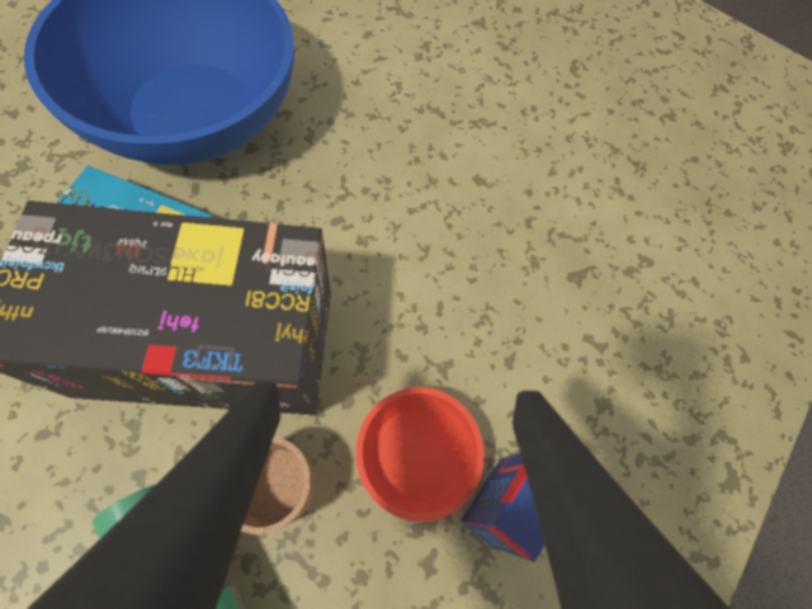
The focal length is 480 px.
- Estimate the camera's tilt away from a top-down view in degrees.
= 23
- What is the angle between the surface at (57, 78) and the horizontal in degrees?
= 70
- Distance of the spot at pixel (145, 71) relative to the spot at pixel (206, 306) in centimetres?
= 21
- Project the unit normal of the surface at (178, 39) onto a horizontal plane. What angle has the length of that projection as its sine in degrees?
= 46
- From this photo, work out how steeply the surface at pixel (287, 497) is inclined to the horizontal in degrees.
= 0
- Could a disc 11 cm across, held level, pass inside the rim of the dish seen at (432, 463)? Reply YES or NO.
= NO
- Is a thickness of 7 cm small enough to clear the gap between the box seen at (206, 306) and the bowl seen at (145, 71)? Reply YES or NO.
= NO
